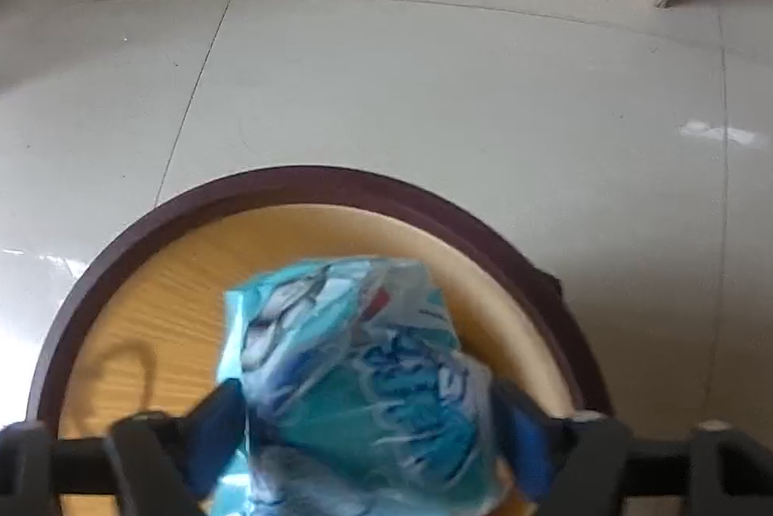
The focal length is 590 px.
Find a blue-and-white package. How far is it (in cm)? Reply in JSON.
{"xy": [368, 447], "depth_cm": 11.5}
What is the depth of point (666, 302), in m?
0.65
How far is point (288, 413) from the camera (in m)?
0.12
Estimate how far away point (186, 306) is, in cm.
28.3
